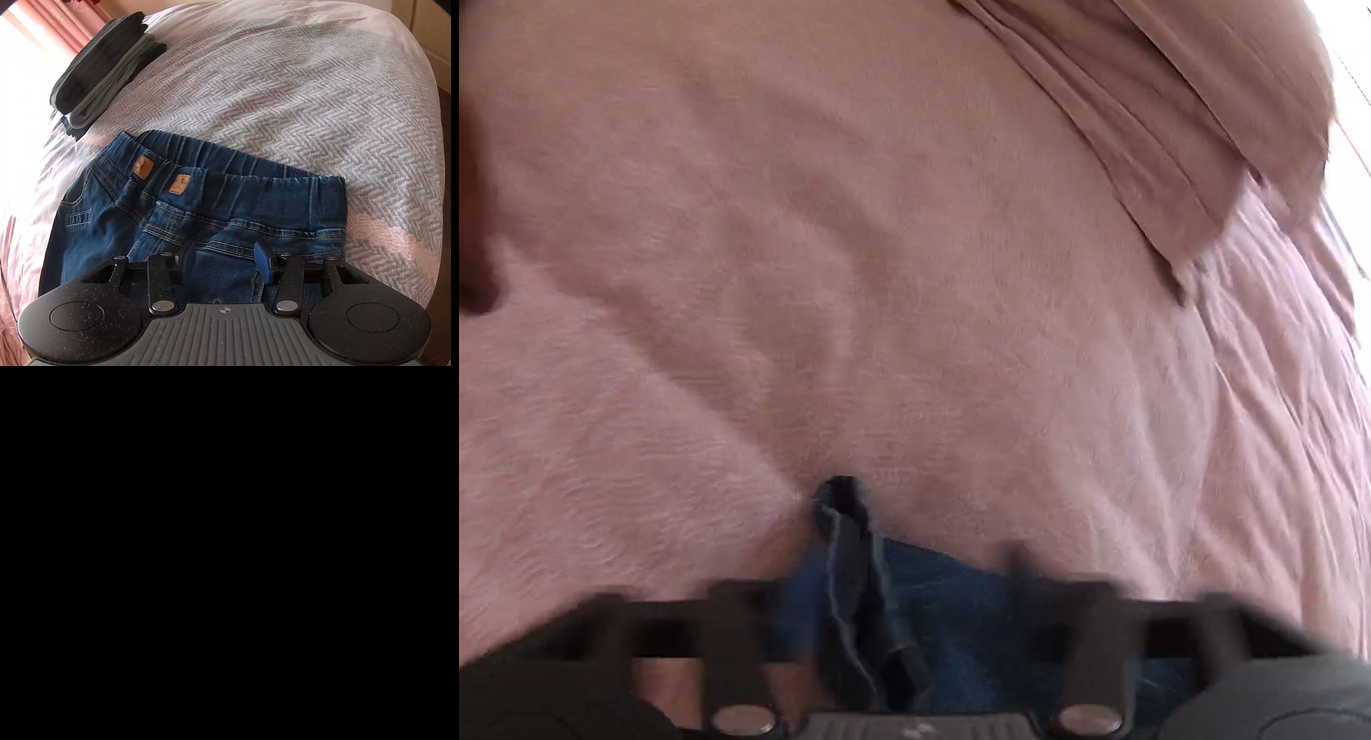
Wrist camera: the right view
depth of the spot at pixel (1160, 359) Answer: Approx. 30.4 cm.
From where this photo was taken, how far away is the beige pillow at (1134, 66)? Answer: Approx. 33.5 cm.
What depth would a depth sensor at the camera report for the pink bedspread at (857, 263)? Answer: Approx. 22.2 cm.
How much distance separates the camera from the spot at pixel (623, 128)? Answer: Approx. 19.0 cm.
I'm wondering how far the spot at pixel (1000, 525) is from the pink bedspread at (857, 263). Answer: Approx. 11.4 cm.
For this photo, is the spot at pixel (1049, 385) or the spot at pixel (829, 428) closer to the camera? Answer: The spot at pixel (829, 428).
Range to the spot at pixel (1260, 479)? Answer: Approx. 32.4 cm.
